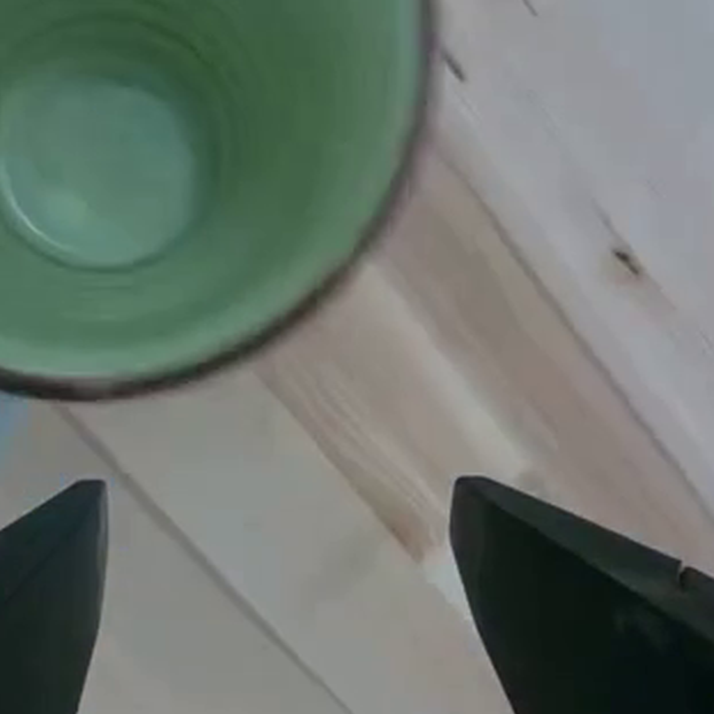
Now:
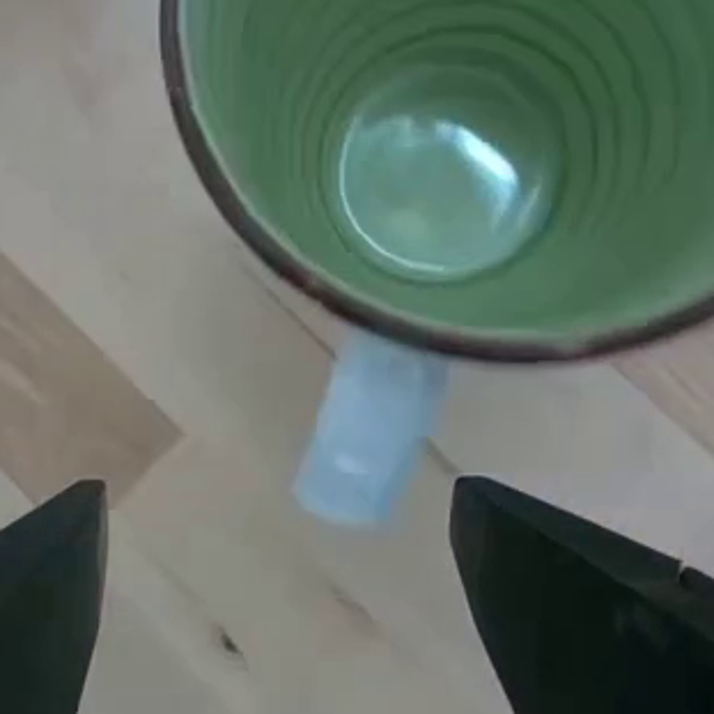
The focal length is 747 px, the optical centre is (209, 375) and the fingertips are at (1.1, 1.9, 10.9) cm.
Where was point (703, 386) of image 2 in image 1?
[309, 379]
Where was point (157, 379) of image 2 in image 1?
out of view
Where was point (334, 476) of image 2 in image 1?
out of view
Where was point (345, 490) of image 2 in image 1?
out of view
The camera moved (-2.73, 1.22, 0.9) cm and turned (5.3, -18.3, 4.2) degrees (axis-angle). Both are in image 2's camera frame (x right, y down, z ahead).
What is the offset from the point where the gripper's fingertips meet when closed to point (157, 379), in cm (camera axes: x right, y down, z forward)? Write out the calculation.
In image 1: out of view, so can't triangulate
Depth by eye ≈ 20.2 cm
Right of the camera = (x - centre x) · depth / focal length = (157 - 209) · 20.2 / 747 = -1.4 cm
Down from the camera = (y - centre y) · depth / focal length = (379 - 375) · 20.2 / 747 = 0.1 cm
Offset = (right, down, depth) - fingertips = (-1.4, 0.1, 20.2) - (1.1, 1.9, 10.9) = (-2.5, -1.8, 9.3) cm
Would closing now pinch that exact spot? no
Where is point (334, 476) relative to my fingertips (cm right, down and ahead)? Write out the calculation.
In image 1: out of view, so can't triangulate
Depth by eye ≈ 11.4 cm
Right of the camera = (x - centre x) · depth / focal length = (334 - 209) · 11.4 / 747 = 1.9 cm
Down from the camera = (y - centre y) · depth / focal length = (476 - 375) · 11.4 / 747 = 1.5 cm
Offset = (right, down, depth) - fingertips = (1.9, 1.5, 11.4) - (1.1, 1.9, 10.9) = (0.8, -0.4, 0.5) cm
Would closing now pinch that exact spot? maybe
